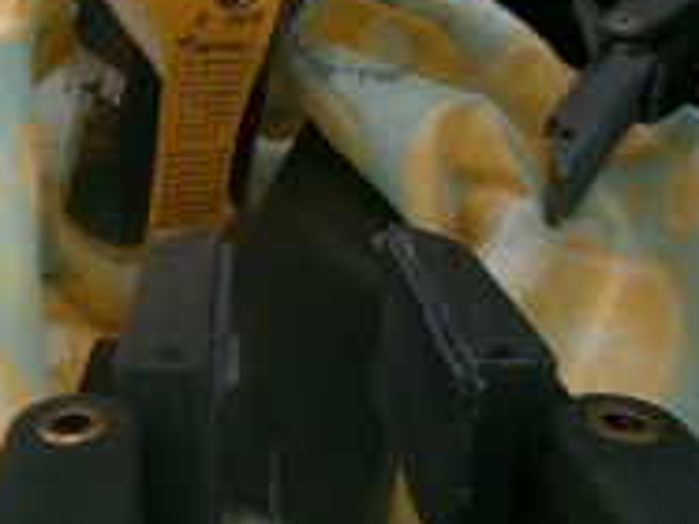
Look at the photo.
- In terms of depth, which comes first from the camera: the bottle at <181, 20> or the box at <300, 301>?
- Of the two, the bottle at <181, 20> and the box at <300, 301>, the one nearest the camera is the bottle.
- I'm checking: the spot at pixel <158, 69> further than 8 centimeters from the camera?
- yes
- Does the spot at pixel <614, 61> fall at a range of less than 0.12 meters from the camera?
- no
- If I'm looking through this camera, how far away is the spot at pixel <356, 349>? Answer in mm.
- Relative to the camera, the spot at pixel <356, 349> sits at a depth of 193 millimeters.
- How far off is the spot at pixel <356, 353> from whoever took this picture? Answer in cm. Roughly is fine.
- The spot at pixel <356, 353> sits 19 centimeters from the camera.
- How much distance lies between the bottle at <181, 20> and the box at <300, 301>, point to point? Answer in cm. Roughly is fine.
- The bottle at <181, 20> and the box at <300, 301> are 7 centimeters apart.
